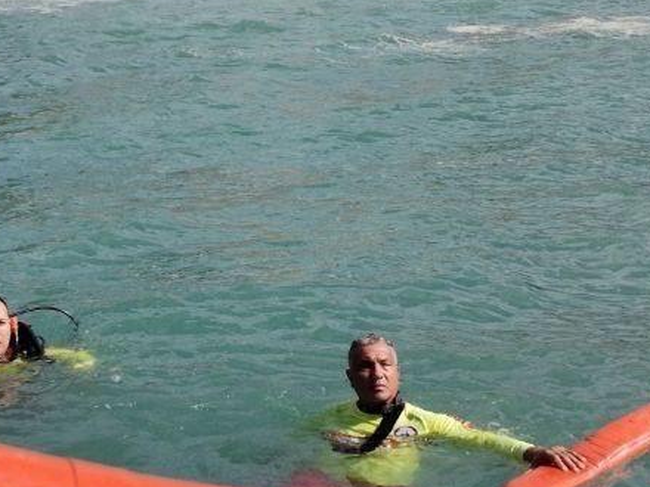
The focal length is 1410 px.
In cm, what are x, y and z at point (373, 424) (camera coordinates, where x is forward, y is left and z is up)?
(573, -19, -73)

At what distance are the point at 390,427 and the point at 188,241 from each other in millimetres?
4238

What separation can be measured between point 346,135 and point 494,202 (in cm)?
306

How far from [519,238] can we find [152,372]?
339cm

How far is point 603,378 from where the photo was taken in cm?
701

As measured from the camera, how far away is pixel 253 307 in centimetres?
810

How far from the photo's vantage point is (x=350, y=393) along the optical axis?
6.92m

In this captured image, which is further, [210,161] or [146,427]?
[210,161]

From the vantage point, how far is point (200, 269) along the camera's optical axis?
8.85 m

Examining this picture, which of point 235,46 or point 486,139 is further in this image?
point 235,46

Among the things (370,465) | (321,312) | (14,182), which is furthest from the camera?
(14,182)

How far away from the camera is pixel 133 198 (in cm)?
1086

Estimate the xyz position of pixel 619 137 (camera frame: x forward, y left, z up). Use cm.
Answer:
(1310, -266, 96)

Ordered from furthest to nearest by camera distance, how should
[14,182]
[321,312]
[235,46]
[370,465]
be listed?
1. [235,46]
2. [14,182]
3. [321,312]
4. [370,465]

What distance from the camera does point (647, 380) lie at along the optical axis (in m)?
6.98

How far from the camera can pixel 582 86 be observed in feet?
52.6

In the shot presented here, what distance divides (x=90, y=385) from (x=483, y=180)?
525 cm

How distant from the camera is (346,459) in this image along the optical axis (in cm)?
574

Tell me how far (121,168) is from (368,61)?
22.5ft

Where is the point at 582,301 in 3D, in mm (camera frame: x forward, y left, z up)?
(8260, -1472, -337)

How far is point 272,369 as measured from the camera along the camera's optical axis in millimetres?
7164

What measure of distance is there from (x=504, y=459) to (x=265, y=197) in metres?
5.32

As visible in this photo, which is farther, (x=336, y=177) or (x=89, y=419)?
(x=336, y=177)
